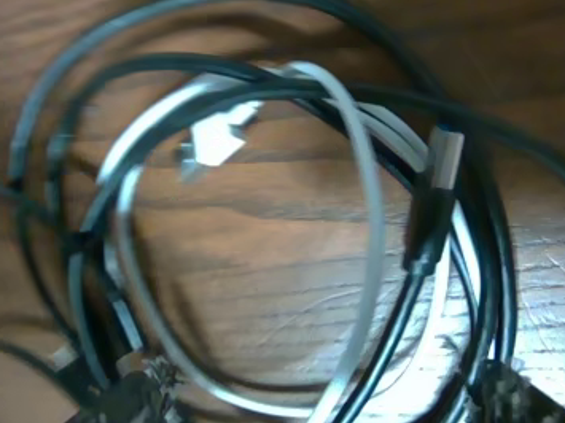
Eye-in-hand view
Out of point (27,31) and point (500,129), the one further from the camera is point (27,31).
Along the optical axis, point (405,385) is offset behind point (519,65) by 2.6 centimeters.
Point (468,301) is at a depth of 13.5 centimeters.
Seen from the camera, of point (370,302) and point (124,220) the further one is point (124,220).
